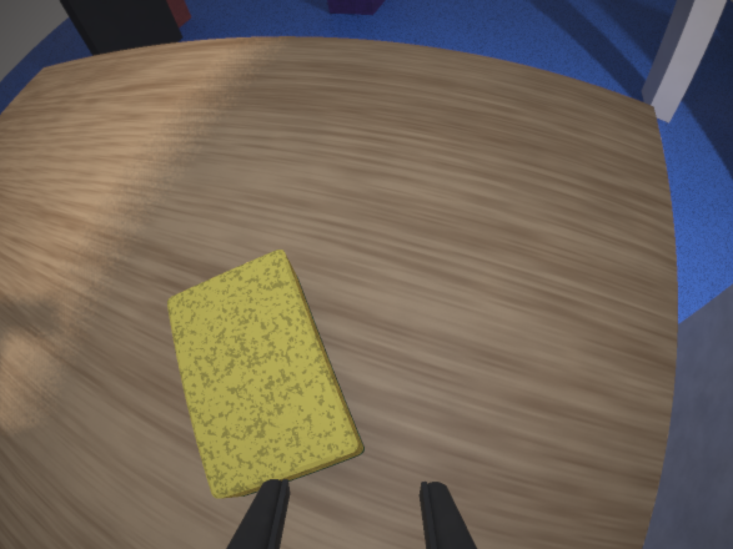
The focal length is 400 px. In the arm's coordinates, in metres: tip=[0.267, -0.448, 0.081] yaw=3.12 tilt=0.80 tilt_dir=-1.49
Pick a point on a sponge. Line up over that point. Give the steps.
Sponge: pixel (259, 379)
Spot straight below the gripper: (377, 480)
Error right in the image ≈ -0.054 m
Error up in the image ≈ 0.046 m
Image right, in the arm's axes = (cos(yaw), sin(yaw)) = (cos(3.12), sin(3.12)) = (-1.000, 0.022)
Image up, in the arm's axes = (-sin(yaw), cos(yaw)) = (-0.022, -1.000)
Move = error right * image right + error up * image up = -0.054 * (-1.000, 0.022) + 0.046 * (-0.022, -1.000) = (0.053, -0.047) m
Target = tip + move = (0.267, -0.448) + (0.053, -0.047) = (0.320, -0.495) m
Distance to move = sqrt(0.053^2 + (-0.047)^2) = 0.071 m
Lined up before the move (within 0.02 m)? 0.071 >= 0.02, so no
